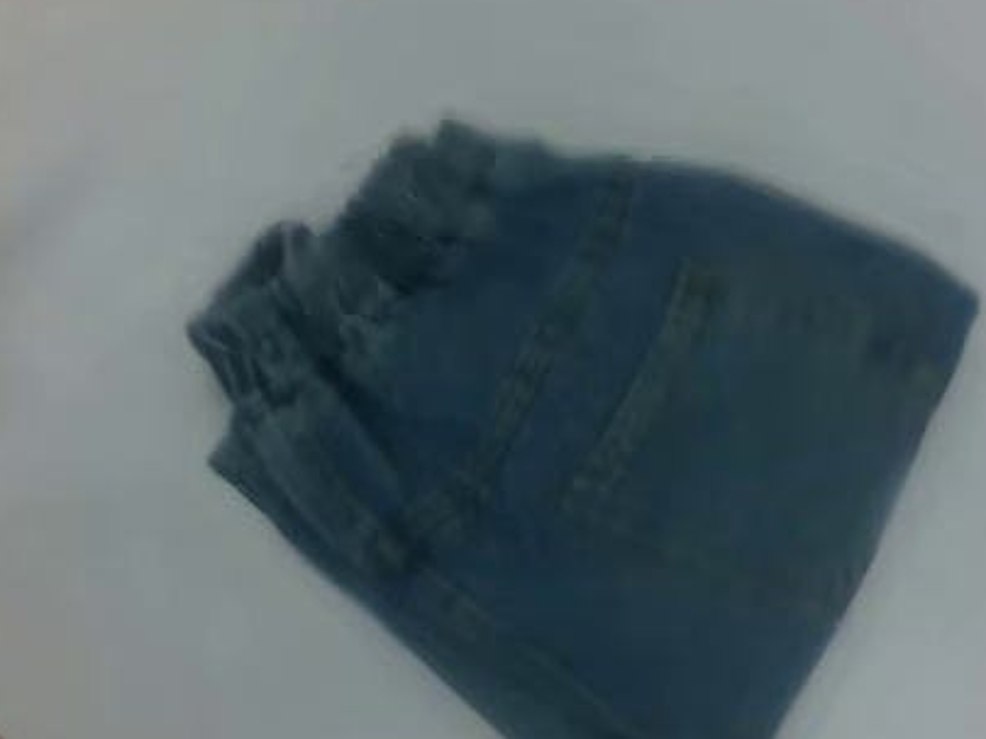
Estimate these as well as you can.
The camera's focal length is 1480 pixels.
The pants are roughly 26.3 cm across.
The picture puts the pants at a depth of 59.0 cm.
